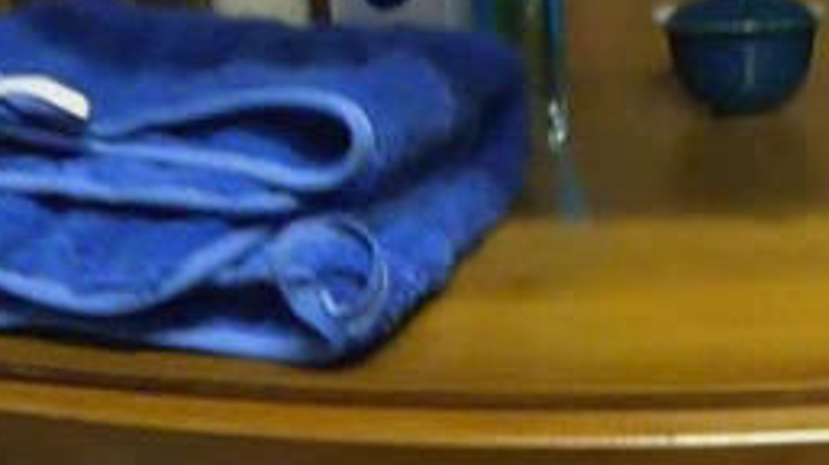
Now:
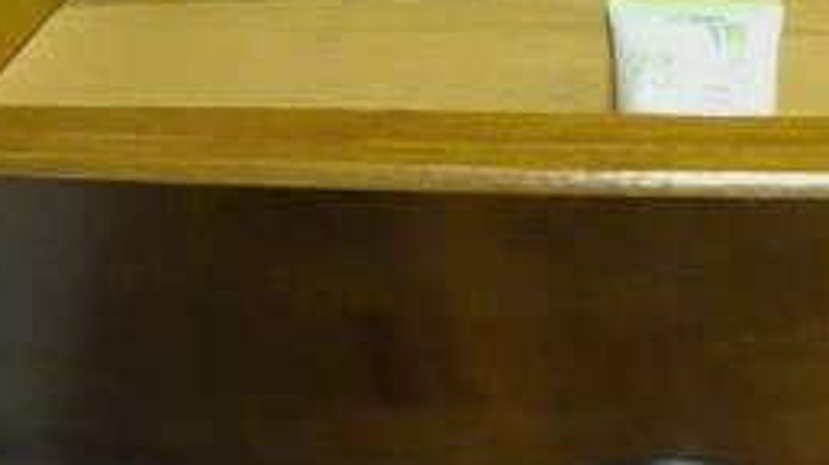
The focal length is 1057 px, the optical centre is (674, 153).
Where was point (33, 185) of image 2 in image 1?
moved
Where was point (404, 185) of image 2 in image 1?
moved
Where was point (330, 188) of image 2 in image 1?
moved
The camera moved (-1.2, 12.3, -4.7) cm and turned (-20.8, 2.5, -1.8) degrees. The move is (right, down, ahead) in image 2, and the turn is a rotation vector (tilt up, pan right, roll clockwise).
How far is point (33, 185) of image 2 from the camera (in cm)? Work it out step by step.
Same point in image 1: it moved, so can't triangulate
Estimated depth ≈ 10.5 cm
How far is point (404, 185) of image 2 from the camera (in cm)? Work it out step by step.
Same point in image 1: it moved, so can't triangulate
Estimated depth ≈ 10.3 cm
